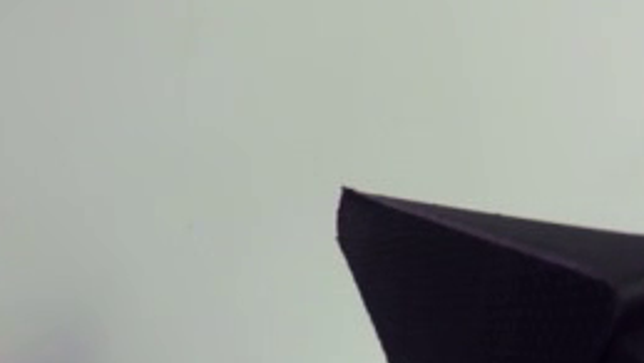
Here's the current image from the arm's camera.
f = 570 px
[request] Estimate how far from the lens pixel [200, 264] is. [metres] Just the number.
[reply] 0.256
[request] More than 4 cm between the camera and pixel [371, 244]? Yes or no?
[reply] Yes
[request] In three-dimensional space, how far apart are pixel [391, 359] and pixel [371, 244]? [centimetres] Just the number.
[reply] 2.1
